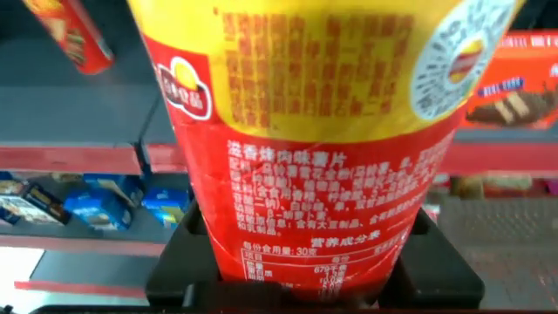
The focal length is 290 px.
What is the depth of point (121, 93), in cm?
46.1
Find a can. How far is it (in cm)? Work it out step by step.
Position in the image: (63, 16)
Endpoints: (56, 41), (88, 15)
Span in the image = √((88 - 56)² + (41 - 15)²) = 41 px
Actual span ≈ 6.2 cm
Depth = focal length · actual span / span in the image = 290 · 6.2 / 41 = 43.9 cm
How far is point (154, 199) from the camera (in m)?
0.676
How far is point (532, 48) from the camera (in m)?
0.280
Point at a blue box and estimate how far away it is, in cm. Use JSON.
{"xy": [96, 204], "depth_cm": 67.8}
